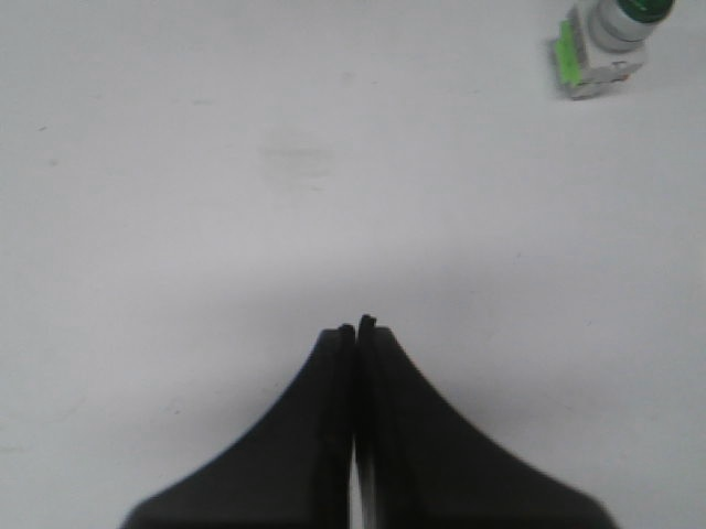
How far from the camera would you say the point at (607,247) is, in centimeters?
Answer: About 30.4 centimeters.
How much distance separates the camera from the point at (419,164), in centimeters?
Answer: About 30.3 centimeters.
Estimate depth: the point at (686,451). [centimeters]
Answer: About 28.9 centimeters.
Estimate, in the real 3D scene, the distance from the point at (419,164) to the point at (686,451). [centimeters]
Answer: About 20.9 centimeters.
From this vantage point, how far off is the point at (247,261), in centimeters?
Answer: About 28.7 centimeters.
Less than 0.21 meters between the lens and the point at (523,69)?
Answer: Nope.
